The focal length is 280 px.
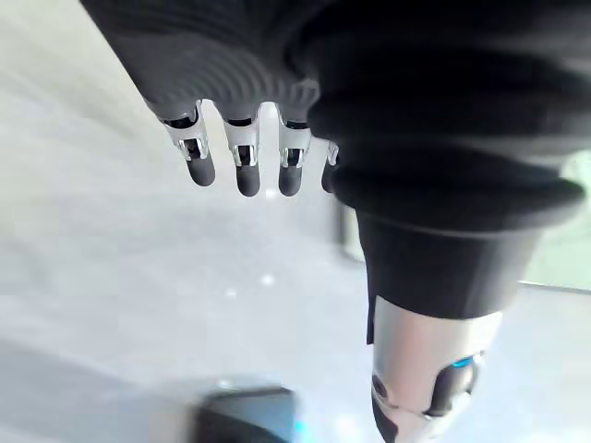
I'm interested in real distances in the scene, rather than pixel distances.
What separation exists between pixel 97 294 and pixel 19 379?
30 millimetres

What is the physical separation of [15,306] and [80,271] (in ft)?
0.063

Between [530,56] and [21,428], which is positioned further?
[21,428]

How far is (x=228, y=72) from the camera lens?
0.066m

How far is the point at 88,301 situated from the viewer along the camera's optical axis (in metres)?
0.095

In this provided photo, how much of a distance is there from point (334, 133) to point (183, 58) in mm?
39

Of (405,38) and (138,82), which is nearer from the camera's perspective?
(405,38)

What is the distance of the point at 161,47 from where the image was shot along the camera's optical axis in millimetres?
60

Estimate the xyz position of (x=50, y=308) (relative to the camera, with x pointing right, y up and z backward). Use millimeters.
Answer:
(-82, -26, -90)

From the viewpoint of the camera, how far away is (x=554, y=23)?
34 mm

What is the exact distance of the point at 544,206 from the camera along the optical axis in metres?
0.047

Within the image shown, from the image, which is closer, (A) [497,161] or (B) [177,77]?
(A) [497,161]

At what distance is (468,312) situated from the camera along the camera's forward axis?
5.4 cm

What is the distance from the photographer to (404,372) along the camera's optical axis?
0.210 feet

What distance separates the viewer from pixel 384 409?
73 mm

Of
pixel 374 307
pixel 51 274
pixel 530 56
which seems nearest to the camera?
pixel 530 56

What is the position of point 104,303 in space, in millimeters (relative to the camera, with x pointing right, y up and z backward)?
(-69, -25, -97)

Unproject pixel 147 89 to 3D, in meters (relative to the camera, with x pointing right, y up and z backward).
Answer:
(-0.042, 0.038, -0.076)

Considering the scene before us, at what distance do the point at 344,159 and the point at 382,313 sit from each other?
0.034 metres

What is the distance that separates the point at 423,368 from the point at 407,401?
0.043ft

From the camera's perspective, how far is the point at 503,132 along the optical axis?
0.041m

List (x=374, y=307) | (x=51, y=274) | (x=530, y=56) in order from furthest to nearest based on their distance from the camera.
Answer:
(x=51, y=274)
(x=374, y=307)
(x=530, y=56)

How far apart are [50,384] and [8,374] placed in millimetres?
12
